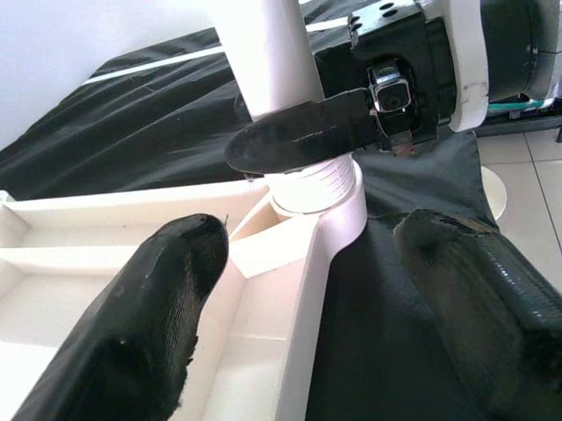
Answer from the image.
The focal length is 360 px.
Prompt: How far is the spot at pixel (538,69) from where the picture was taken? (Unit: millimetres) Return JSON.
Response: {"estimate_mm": 129}

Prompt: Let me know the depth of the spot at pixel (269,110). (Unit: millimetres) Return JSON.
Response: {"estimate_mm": 159}

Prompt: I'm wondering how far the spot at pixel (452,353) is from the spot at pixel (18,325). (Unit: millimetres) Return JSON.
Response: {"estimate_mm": 300}

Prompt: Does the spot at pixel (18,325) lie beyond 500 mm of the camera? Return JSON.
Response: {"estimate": false}

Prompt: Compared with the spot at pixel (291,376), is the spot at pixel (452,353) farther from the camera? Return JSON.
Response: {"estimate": false}

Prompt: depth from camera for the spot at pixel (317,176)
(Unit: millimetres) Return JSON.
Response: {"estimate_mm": 176}

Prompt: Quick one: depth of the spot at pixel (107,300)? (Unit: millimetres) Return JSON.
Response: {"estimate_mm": 62}

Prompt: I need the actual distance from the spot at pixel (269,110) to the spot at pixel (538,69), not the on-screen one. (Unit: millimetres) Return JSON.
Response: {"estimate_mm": 103}

